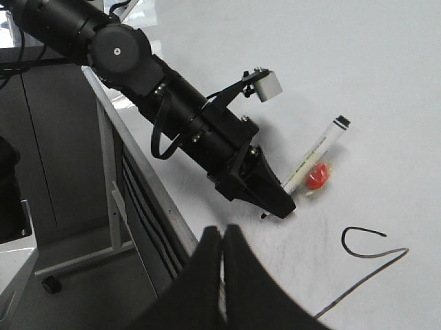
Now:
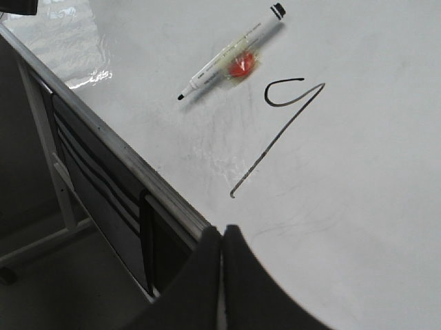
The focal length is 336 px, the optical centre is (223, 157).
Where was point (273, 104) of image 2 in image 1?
[350, 252]
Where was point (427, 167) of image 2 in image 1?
out of view
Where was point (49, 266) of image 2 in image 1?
[91, 281]
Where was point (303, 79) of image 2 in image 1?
[385, 236]
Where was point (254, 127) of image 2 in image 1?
[326, 269]
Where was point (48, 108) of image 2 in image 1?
[118, 147]
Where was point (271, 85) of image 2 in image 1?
[349, 229]
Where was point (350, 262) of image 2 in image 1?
out of view
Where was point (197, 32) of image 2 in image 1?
[277, 144]
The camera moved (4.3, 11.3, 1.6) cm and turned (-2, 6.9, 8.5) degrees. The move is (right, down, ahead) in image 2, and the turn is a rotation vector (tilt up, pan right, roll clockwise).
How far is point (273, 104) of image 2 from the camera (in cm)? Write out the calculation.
In image 1: (350, 252)
Lens distortion: small
With the camera's turn undone = (350, 252) rotated by (2, -6.9, -8.5) degrees = (316, 220)
Disparity in y = 220 - 104 = 116 px
Pixels from centre = 220 - 157 = 63 px
Depth = (focal length * move down - pixels from centre * move ahead) / disparity = (336 * 11.3 - 63 * 1.6) / 116 = (3796.8 - 100.8) / 116 = 3696 / 116 = 31.9 cm
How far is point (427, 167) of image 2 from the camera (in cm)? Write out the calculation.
In image 1: out of view, so can't triangulate
Depth: about 24.2 cm
